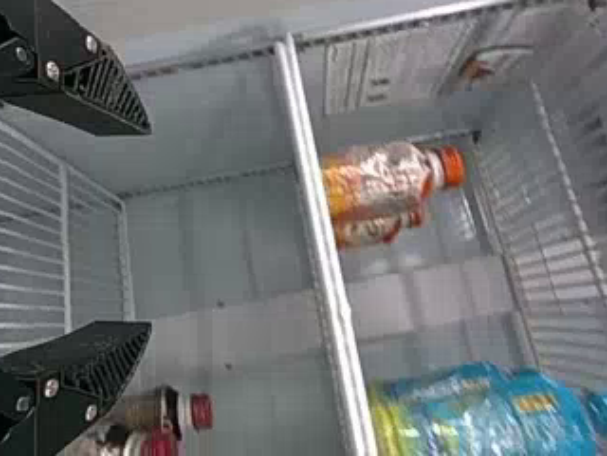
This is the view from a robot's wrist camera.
Input: Could you check which is nearer to the camera, the spot at (560,361) or the spot at (192,413)?
Output: spot at (192,413)
Input: is the spot at (444,152) behind the spot at (147,297) depth-wise
Output: no
Input: The spot at (448,270) or the spot at (414,418), farther from camera?
Output: spot at (448,270)
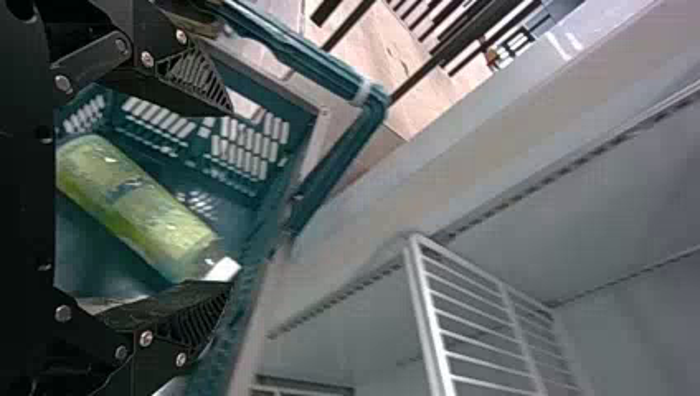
Input: Could you check which is nearer to the camera, the spot at (375,273) or the spot at (657,53)?
Output: spot at (657,53)
Input: is the spot at (639,43) behind the spot at (400,218) depth-wise
Output: no
Input: The spot at (311,363) or the spot at (18,213), farther from camera?
Output: spot at (311,363)
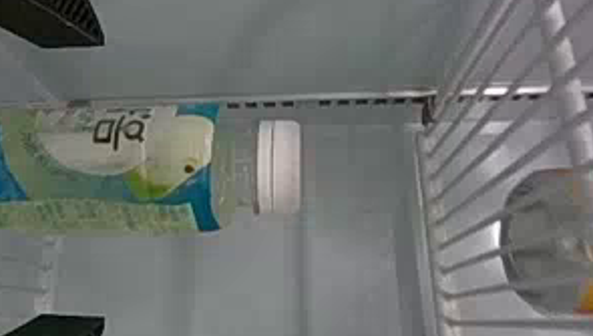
Input: Could you check which is nearer to the camera, the spot at (342,218) or the spot at (216,157)?
Output: spot at (216,157)
Input: is the spot at (266,21) behind the spot at (121,73) depth-wise
Output: no
